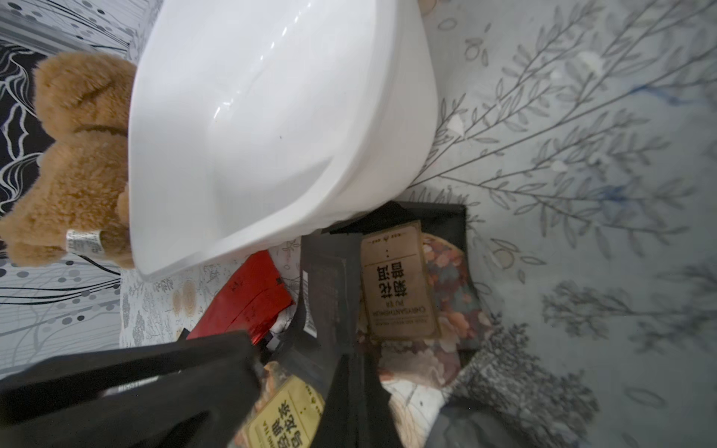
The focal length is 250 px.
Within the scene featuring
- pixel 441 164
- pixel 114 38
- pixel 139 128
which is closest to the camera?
pixel 441 164

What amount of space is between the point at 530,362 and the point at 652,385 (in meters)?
0.030

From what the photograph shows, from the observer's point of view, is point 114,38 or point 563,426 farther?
point 114,38

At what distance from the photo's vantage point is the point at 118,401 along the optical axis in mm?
74

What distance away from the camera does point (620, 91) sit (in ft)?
0.266

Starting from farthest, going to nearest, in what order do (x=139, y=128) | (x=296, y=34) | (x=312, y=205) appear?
(x=139, y=128)
(x=296, y=34)
(x=312, y=205)

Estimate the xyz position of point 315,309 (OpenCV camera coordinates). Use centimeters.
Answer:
(-2.1, 4.2, 13.4)

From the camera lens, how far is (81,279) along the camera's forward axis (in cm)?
50.9

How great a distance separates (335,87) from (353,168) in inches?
4.15

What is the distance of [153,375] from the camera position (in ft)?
0.336

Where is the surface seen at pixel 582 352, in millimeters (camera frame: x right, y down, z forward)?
(77, 41, 85)

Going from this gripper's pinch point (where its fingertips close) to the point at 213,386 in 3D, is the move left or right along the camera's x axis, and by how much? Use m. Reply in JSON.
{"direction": "left", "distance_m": 0.049}

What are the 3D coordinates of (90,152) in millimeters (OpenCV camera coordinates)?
(-254, -64, 240)

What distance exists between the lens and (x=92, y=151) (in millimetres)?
241

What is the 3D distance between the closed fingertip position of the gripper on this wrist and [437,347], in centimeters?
3.6

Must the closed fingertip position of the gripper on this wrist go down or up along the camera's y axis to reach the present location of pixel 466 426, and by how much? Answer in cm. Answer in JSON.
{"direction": "down", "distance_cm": 2.8}

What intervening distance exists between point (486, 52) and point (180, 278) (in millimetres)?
360

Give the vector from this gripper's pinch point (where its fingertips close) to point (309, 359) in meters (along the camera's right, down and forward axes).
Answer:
(-0.025, 0.016, 0.036)

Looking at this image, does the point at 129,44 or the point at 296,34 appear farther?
the point at 129,44

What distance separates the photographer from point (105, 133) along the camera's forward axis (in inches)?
10.49

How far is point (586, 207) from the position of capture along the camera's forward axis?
0.279 ft

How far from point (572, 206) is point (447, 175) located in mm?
45

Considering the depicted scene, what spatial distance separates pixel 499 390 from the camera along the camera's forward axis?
0.099 metres

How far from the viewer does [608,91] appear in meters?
0.082

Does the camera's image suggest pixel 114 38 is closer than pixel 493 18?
No

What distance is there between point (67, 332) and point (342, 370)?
0.704m

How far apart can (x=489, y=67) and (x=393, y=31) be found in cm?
6.9
